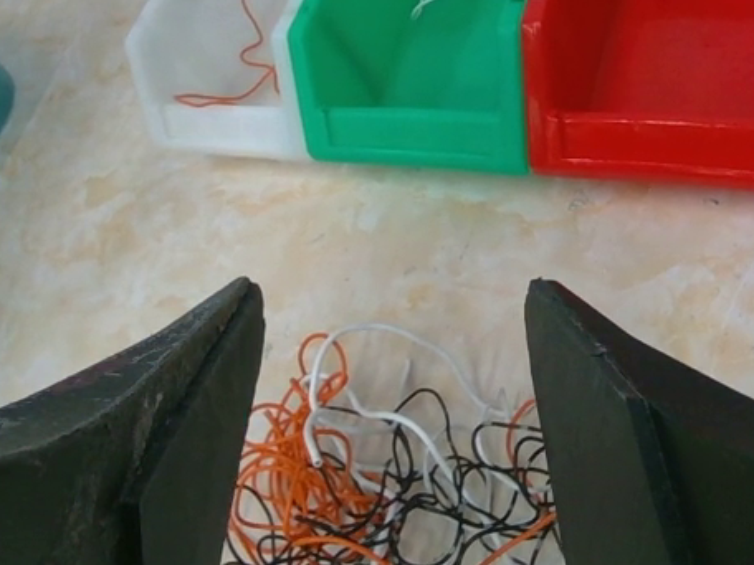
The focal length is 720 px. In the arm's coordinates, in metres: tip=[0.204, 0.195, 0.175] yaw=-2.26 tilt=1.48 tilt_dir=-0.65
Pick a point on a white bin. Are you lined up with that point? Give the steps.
White bin: at (194, 32)
Going straight down, the gripper lands at: (578, 468)
Gap right in the picture ≈ -0.189 m
Gap up in the picture ≈ 0.264 m
Picture right, in the arm's axes = (cos(yaw), sin(yaw)) = (cos(-2.26), sin(-2.26)) = (-0.636, -0.772)
Picture up, in the arm's axes = (-sin(yaw), cos(yaw)) = (0.772, -0.636)
Move = gap right · picture right + gap up · picture up = -0.189 · (-0.636, -0.772) + 0.264 · (0.772, -0.636) = (0.324, -0.022) m
Goal = tip + move = (0.204, 0.195) + (0.324, -0.022) = (0.528, 0.173) m
Distance to move = √(0.324² + (-0.022)²) = 0.325 m
Lined up (within 0.02 m)? 0.325 ≥ 0.02, so no
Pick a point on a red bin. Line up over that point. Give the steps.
Red bin: at (700, 14)
Going straight down, the gripper lands at: (578, 468)
Gap right in the picture ≈ 0.092 m
Gap up in the picture ≈ 0.205 m
Picture right, in the arm's axes = (cos(yaw), sin(yaw)) = (cos(-2.26), sin(-2.26)) = (-0.636, -0.772)
Picture up, in the arm's axes = (-sin(yaw), cos(yaw)) = (0.772, -0.636)
Move = gap right · picture right + gap up · picture up = 0.092 · (-0.636, -0.772) + 0.205 · (0.772, -0.636) = (0.100, -0.201) m
Goal = tip + move = (0.204, 0.195) + (0.100, -0.201) = (0.304, -0.006) m
Distance to move = √(0.100² + (-0.201)²) = 0.225 m
Lined up before moving (within 0.02 m)? 0.225 ≥ 0.02, so no
